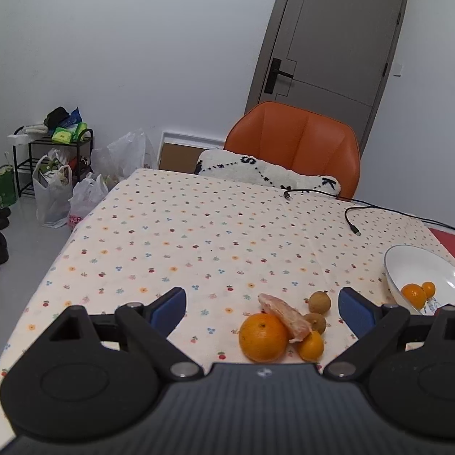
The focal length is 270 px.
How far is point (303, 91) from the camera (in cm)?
153.1
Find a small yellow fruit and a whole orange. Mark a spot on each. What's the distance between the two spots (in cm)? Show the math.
Small yellow fruit: pixel (311, 348), depth ≈ 21.6 cm
Whole orange: pixel (263, 336), depth ≈ 20.1 cm
Difference across the image ≈ 4.6 cm
Depth difference = 21.6 - 20.1 = 1.5 cm
Distance = √(difference across the image² + depth difference²) = √(4.6² + 1.5²) = 4.8 cm
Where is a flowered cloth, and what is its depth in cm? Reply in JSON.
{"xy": [229, 242], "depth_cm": 35.8}
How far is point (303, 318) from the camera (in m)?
0.23
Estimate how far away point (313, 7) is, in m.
1.23
